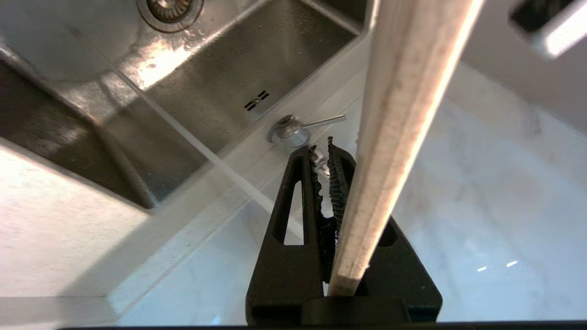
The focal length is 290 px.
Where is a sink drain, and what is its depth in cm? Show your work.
Position in the image: (170, 15)
Edge pixels: (141, 16), (198, 16)
Span in pixels = 198 - 141 = 57 px
Real span ≈ 9.8 cm
Distance = focal length · real span / span in pixels = 290 · 9.8 / 57 = 49.9 cm
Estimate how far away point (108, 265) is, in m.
0.450
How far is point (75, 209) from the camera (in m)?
0.335
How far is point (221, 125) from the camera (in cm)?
51.4
